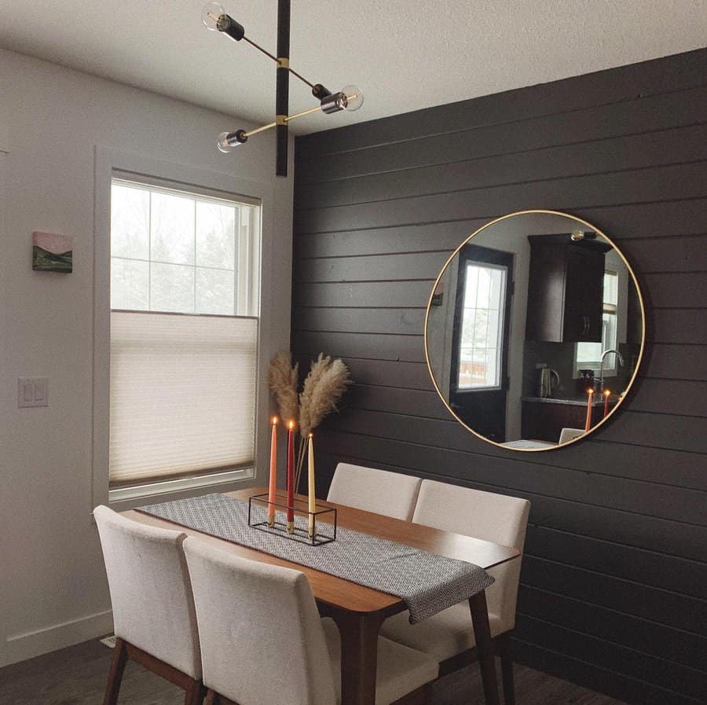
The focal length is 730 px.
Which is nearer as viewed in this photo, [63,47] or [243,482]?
[63,47]

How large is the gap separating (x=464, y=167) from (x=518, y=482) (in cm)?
144

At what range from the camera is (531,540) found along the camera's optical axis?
3.09 m

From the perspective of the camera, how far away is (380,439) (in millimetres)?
3648

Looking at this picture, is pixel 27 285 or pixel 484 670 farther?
pixel 27 285

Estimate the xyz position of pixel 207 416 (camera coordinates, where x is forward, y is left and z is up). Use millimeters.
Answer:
(3646, 732, -320)

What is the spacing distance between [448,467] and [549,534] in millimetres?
559

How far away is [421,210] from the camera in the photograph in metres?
3.49

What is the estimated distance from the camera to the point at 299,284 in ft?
13.2

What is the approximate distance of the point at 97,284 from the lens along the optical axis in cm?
315

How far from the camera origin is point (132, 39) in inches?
107

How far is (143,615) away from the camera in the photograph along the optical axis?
218 cm

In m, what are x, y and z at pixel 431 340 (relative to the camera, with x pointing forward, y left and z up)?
(3.41, -0.37, 0.06)

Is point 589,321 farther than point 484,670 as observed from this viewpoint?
Yes

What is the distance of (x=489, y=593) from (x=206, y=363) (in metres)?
1.82

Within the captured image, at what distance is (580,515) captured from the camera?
294 centimetres

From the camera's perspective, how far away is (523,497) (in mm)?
3105

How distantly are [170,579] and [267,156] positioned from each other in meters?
2.45

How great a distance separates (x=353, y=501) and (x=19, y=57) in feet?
7.35

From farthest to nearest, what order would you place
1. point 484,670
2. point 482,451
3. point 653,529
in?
point 482,451 → point 653,529 → point 484,670

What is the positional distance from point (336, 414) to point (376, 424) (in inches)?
10.6

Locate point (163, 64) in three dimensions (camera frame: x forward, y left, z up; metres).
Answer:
(2.97, 0.78, 1.18)

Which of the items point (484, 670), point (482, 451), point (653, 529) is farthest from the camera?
point (482, 451)
